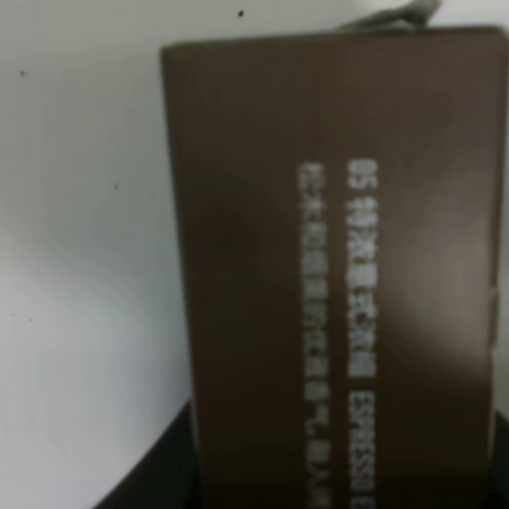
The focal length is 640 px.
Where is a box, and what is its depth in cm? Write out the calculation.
Pixel: (341, 276)
Opposite edges: (182, 268), (496, 268)
Apparent size = 496 - 182 = 314 px
Physical size ≈ 3.7 cm
Depth = focal length × physical size / apparent size = 640 × 3.7 / 314 = 7.5 cm
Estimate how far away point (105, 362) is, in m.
0.170
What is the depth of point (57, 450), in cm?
18.2
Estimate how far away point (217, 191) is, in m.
0.074
